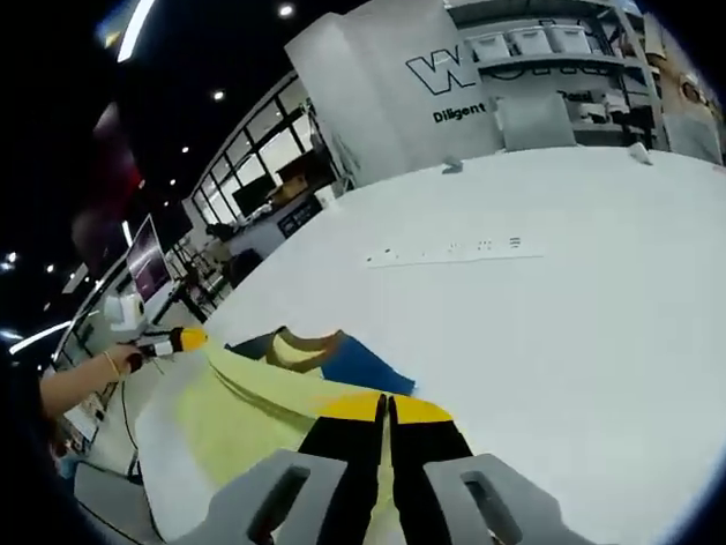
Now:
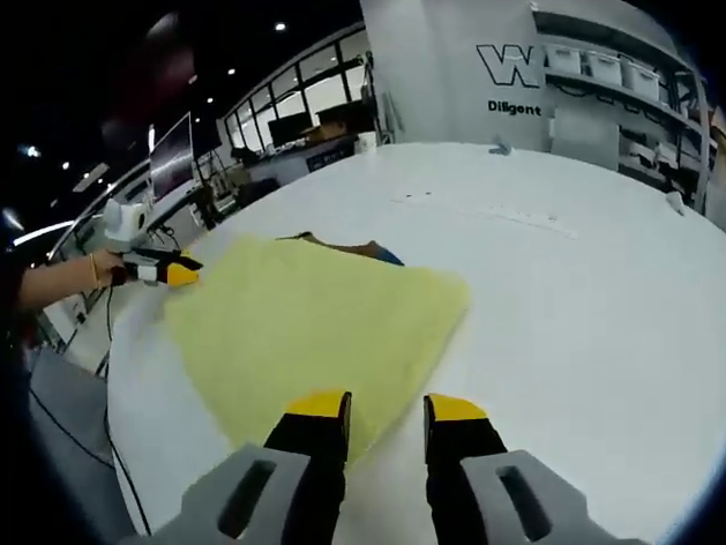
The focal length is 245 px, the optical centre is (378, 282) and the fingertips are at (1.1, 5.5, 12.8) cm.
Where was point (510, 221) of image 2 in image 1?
[474, 261]
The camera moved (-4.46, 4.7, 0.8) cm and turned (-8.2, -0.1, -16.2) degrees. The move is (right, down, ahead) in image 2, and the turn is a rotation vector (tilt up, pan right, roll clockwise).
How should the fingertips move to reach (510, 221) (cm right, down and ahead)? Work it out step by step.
In image 1: (474, 261)
Lens distortion: too large to triangulate
Estimated depth ≈ 28.1 cm
Right of the camera ≈ 17.4 cm
Down from the camera ≈ -8.1 cm
Offset = (right, down, depth) - fingertips = (17.4, -8.1, 28.1) - (1.1, 5.5, 12.8) = (16.3, -13.6, 15.3) cm
Would the fingertips close on that exact spot? no
